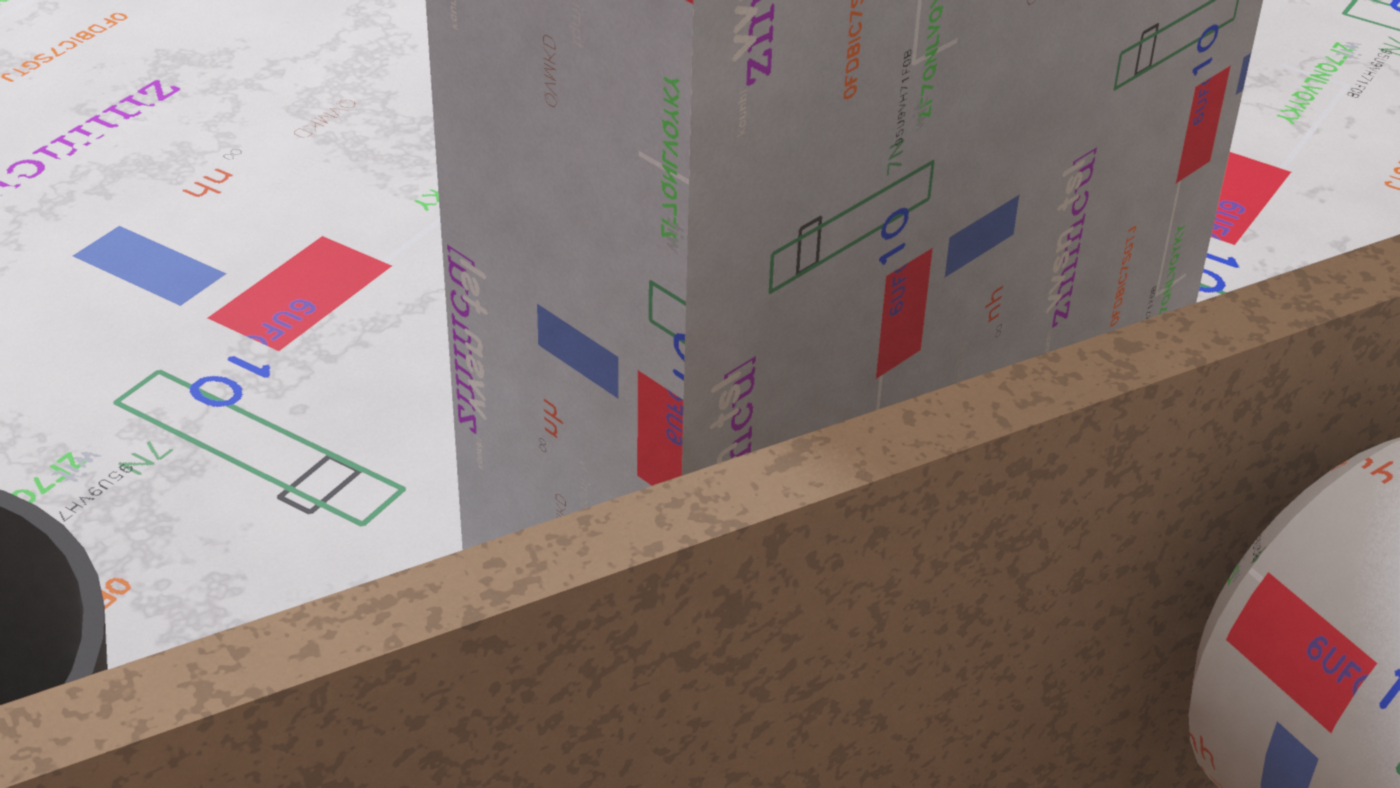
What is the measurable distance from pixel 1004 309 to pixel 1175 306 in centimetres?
7.8

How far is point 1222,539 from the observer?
0.34m

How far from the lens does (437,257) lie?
0.53m

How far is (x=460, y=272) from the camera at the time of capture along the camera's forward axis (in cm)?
37.7

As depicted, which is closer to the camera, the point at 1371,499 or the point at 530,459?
the point at 1371,499

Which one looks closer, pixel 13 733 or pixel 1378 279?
pixel 13 733

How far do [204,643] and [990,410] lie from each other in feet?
0.38

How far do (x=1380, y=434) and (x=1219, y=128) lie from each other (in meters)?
0.12

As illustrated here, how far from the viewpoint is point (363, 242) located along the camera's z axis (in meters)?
0.53

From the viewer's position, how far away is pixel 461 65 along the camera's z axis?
1.138 feet

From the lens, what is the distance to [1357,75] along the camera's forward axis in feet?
2.01

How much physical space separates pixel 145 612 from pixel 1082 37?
0.732 feet

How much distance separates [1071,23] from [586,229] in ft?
0.34

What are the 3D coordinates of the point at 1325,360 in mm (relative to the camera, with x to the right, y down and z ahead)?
(98, -5, 322)

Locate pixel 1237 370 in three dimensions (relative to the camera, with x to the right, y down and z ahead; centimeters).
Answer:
(8.2, -0.4, 31.2)

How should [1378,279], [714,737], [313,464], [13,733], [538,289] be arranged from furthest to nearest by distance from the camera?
[313,464], [538,289], [1378,279], [714,737], [13,733]

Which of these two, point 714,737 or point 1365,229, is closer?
point 714,737

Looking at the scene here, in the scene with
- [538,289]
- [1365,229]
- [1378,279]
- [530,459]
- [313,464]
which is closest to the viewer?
[1378,279]

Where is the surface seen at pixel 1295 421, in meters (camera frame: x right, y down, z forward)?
(0.095, 0.004, 0.328)

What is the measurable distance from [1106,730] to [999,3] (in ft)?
0.42

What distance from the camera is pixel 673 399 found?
0.34 m

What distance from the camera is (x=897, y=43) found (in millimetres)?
339

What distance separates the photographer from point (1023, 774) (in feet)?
1.15
